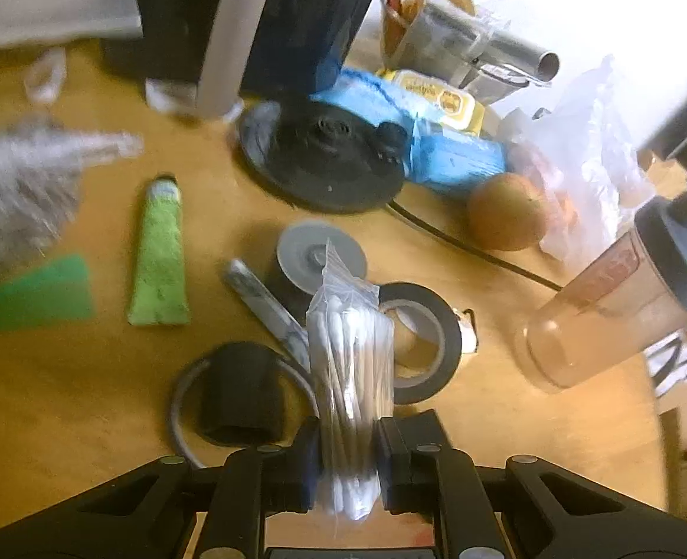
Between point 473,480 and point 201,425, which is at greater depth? Point 201,425
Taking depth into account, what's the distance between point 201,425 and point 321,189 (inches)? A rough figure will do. ~8 inches
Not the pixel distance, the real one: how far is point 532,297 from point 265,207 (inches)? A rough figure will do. ~9 inches
